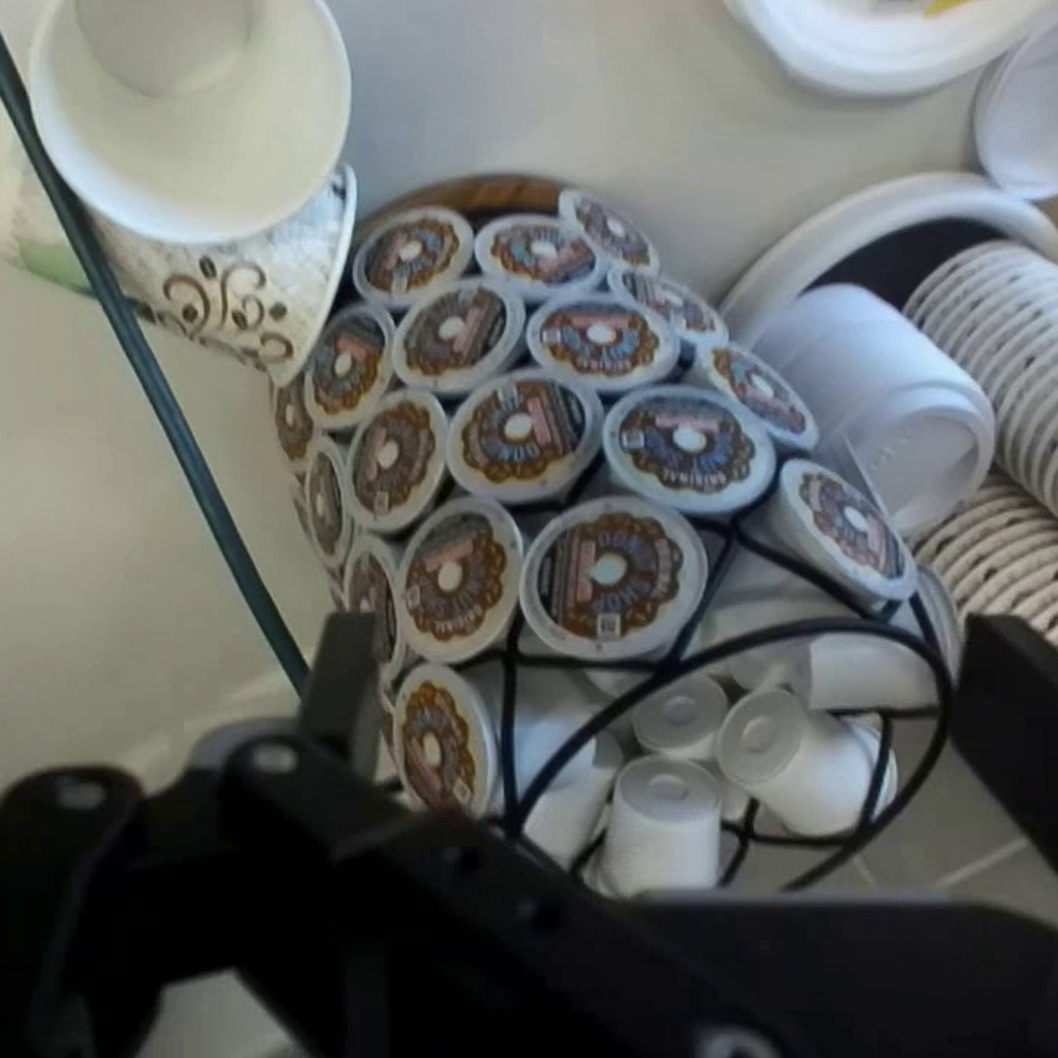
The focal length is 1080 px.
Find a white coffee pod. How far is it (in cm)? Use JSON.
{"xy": [666, 795], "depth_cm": 37.3}
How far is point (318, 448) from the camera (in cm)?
40.9
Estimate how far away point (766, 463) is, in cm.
30.8
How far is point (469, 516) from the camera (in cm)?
32.0
